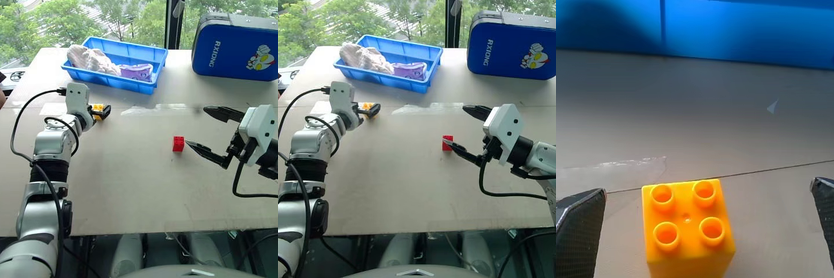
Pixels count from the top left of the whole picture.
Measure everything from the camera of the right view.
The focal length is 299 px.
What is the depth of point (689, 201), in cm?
11.0
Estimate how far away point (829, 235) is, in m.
0.090
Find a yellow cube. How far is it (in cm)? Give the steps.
Pixel: (686, 233)
Endpoints: (644, 238), (730, 228)
Apparent size = √((730 − 644)² + (238 − 228)²) = 87 px
Actual size ≈ 3.0 cm
Distance = focal length × actual size / apparent size = 299 × 3.0 / 87 = 10.3 cm
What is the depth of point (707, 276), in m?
0.119
